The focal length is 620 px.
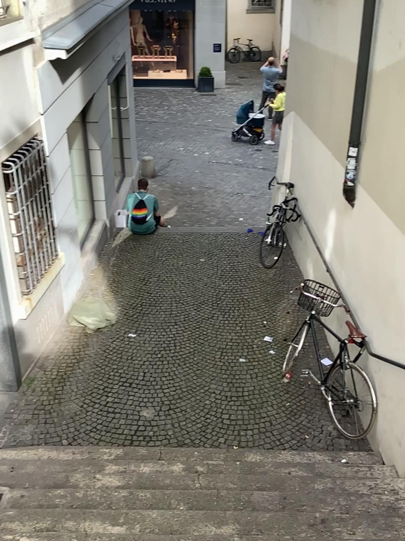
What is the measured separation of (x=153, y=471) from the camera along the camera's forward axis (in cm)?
453

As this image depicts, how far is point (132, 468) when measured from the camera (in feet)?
15.0

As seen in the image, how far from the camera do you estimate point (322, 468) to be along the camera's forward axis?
4.63 meters

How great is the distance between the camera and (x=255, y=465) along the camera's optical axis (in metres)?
4.69

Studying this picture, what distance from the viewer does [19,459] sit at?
473 centimetres

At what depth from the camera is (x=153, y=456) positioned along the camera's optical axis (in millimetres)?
4848

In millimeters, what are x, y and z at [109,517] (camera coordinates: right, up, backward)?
(-553, -1476, -3706)

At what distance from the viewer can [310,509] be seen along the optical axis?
3.90m

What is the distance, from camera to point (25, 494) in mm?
4054

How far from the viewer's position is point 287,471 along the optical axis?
4.56m
